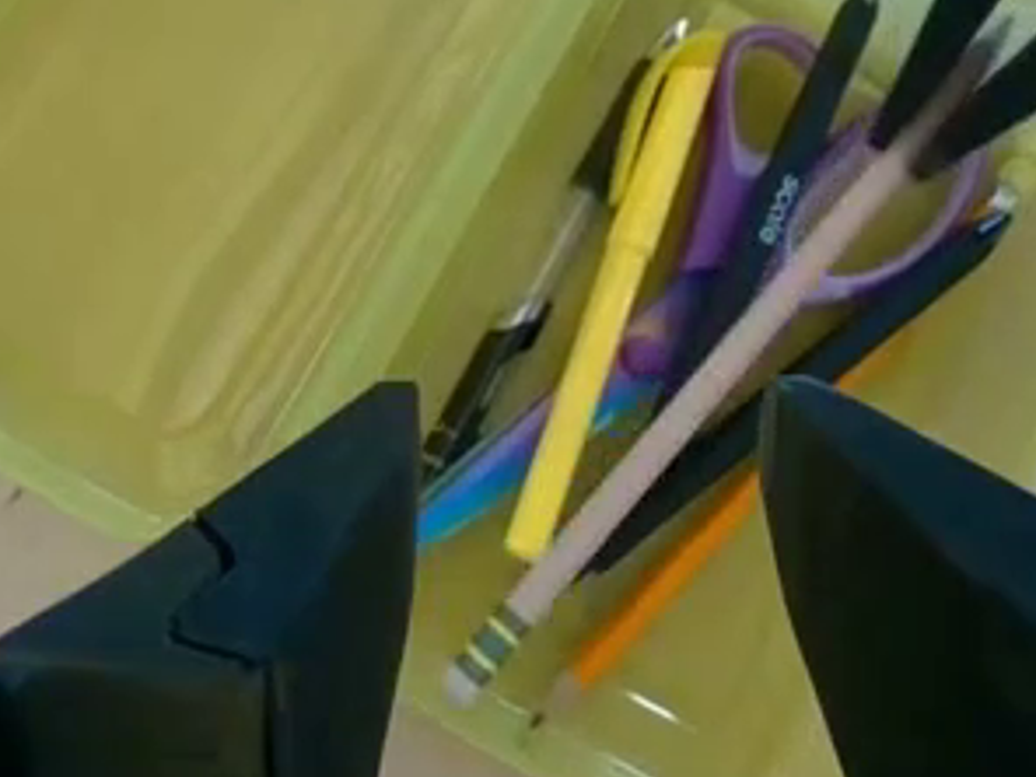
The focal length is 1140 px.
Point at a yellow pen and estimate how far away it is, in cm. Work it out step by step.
Position in the image: (687, 68)
Edges: (532, 557), (696, 33)
Size in pixels = sqrt((696 - 532)^2 + (557 - 33)^2) = 549 px
Real size ≈ 13.5 cm
Depth = focal length * real size / size in pixels = 1140 * 13.5 / 549 = 28.0 cm
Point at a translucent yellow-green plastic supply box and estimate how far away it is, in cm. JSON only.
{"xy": [141, 187], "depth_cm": 27.2}
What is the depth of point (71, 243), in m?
0.27
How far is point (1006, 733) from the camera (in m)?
0.06
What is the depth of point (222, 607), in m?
0.06
